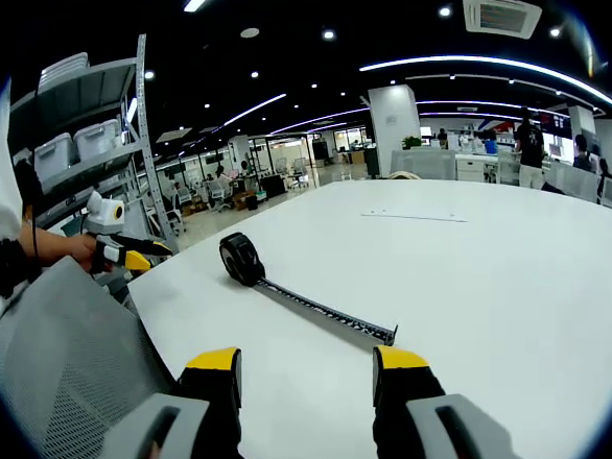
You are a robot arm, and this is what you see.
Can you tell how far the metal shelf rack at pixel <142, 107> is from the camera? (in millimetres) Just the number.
758

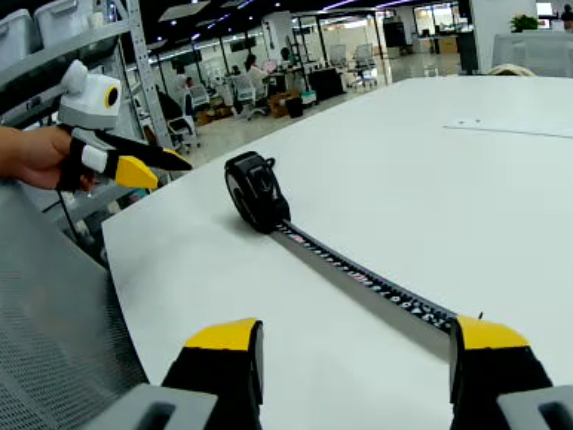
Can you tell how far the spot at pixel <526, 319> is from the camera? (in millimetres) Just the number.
155

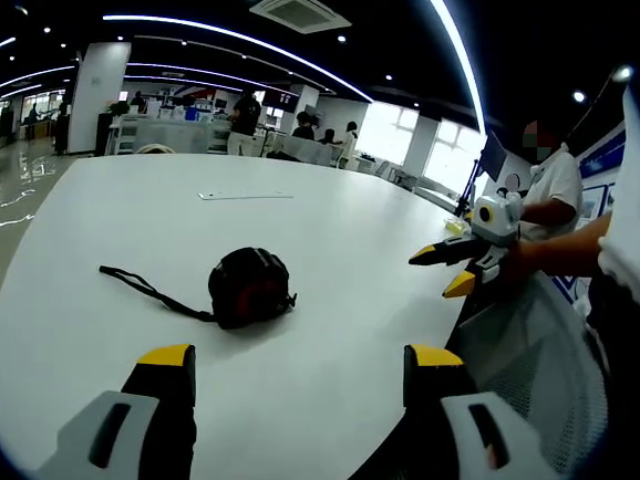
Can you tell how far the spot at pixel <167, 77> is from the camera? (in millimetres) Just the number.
4491

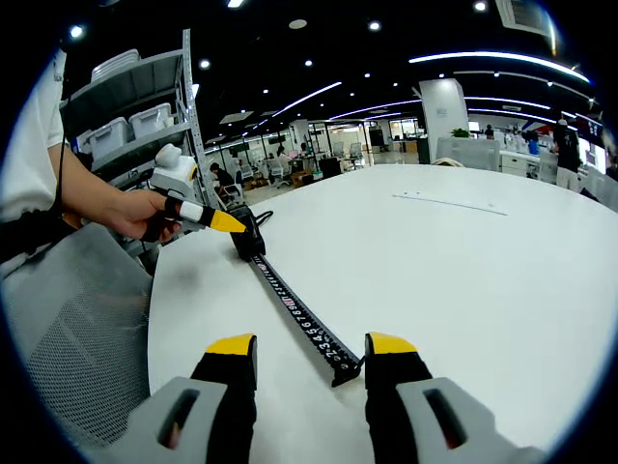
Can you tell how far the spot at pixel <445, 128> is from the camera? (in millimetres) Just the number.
3628

